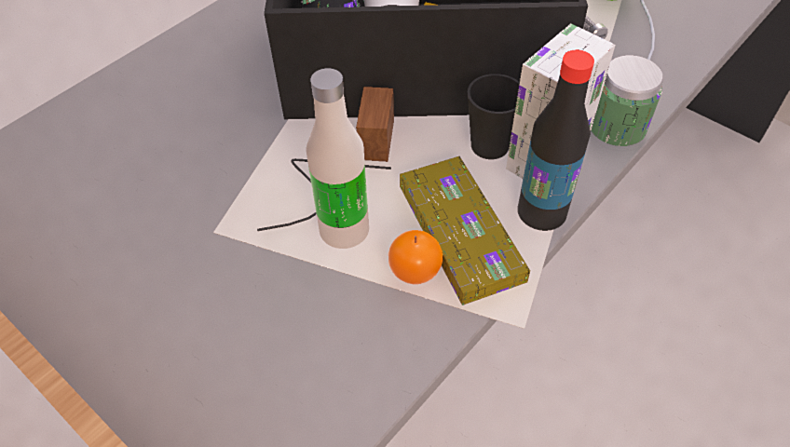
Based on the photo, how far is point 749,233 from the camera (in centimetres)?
200.2

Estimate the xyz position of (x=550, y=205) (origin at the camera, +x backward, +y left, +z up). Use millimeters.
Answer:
(-799, -176, 21)

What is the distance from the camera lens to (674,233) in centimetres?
200.6

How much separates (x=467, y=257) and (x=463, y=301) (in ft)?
0.164

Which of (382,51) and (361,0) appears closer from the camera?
(382,51)

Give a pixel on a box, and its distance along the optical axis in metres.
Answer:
(464, 230), 0.807 metres

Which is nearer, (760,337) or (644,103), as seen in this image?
(644,103)

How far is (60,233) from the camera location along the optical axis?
846 millimetres

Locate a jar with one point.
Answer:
(628, 101)

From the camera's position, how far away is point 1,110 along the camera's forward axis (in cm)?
236.0

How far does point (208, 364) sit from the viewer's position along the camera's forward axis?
737mm

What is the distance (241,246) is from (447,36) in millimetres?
353

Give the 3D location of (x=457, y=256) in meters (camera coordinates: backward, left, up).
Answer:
(-0.785, -0.070, -0.037)

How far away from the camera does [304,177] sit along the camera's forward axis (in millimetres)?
894

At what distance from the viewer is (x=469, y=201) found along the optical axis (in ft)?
2.733

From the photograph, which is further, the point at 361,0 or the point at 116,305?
the point at 361,0

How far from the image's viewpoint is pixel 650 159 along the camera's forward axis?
2181 millimetres

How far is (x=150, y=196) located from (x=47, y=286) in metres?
0.159

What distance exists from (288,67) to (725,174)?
169.0 cm
